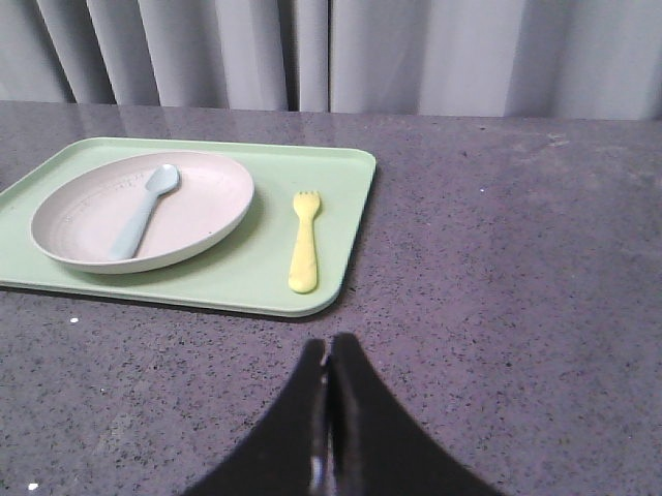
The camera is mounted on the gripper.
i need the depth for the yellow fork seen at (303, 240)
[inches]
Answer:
About 17.5 inches
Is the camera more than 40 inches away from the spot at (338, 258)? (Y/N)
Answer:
N
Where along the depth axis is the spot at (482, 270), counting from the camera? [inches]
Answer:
About 16.1 inches
